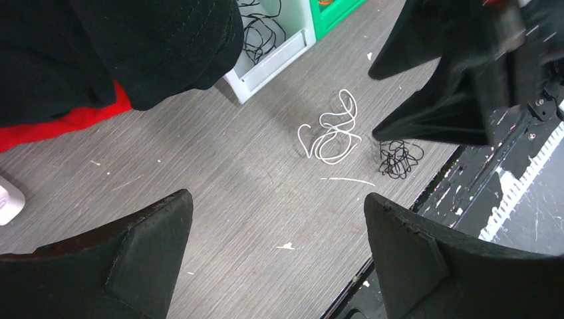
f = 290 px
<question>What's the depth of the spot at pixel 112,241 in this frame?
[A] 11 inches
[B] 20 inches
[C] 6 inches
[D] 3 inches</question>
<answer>D</answer>
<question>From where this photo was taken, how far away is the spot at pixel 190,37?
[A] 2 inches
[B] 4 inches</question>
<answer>B</answer>
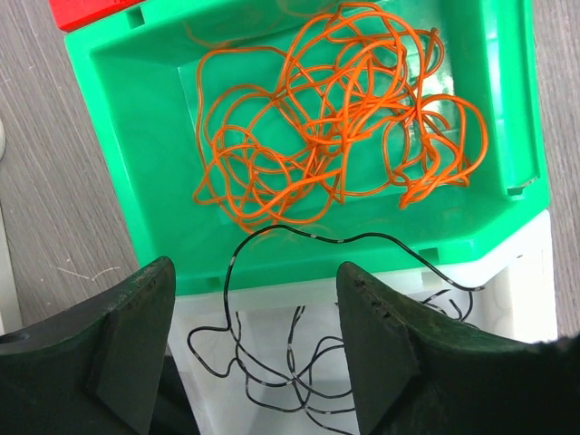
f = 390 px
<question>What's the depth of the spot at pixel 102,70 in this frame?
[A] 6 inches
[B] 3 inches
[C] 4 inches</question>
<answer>A</answer>
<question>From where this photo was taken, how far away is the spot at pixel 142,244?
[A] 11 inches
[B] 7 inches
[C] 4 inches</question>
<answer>B</answer>
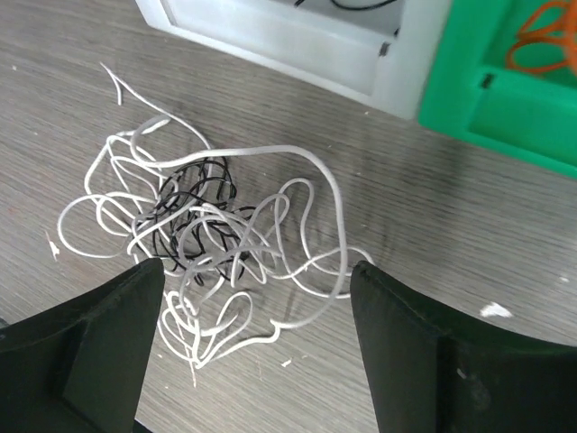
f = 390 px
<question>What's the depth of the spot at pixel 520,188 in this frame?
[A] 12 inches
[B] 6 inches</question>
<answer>B</answer>
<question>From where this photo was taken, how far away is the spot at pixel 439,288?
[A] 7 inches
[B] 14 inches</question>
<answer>A</answer>
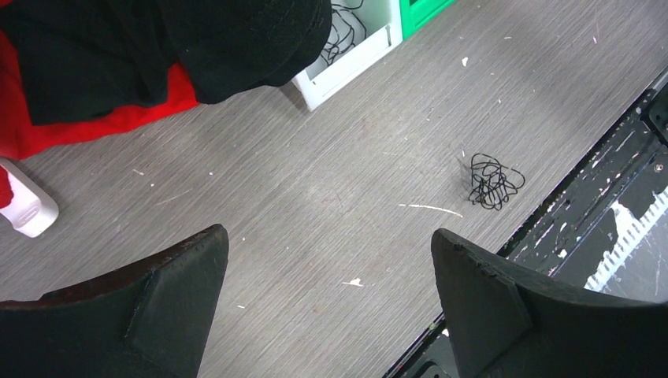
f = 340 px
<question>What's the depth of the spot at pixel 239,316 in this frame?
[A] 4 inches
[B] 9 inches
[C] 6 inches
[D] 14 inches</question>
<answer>D</answer>
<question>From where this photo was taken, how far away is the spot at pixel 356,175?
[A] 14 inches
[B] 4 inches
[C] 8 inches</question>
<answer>A</answer>
